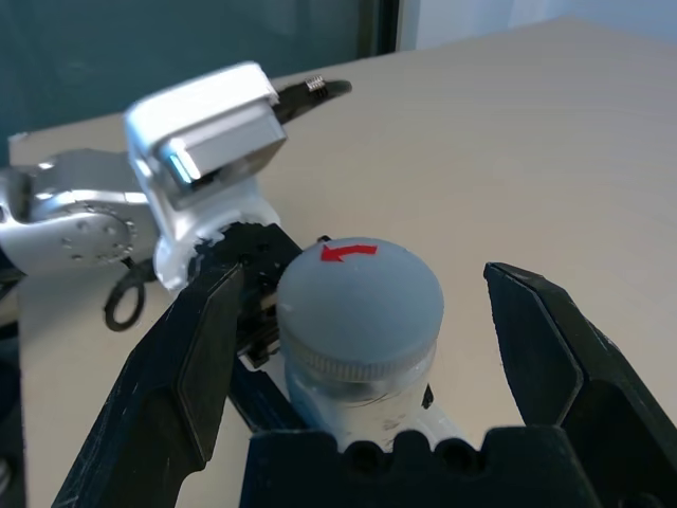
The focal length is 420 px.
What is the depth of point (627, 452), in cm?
7.2
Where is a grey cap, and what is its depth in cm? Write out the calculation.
Position in the image: (361, 302)
Edges: (277, 310), (442, 310)
Size in the image = 442 − 277 = 165 px
Real size ≈ 5.0 cm
Distance from the camera = focal length × real size ÷ size in the image = 420 × 5.0 ÷ 165 = 12.7 cm
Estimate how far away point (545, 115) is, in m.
0.64
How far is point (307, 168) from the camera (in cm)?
54.1
